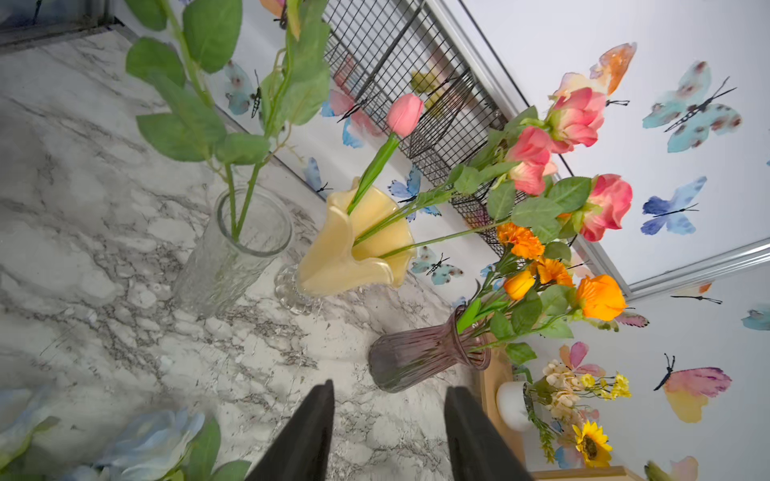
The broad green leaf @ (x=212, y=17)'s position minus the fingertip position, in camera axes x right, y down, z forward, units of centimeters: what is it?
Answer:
(-10.3, -17.6, 6.3)
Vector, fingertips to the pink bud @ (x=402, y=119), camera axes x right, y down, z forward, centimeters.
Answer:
(1.6, -18.4, 21.1)
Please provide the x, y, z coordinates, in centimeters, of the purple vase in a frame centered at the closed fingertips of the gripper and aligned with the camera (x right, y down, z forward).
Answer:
(3.7, 12.4, 35.7)
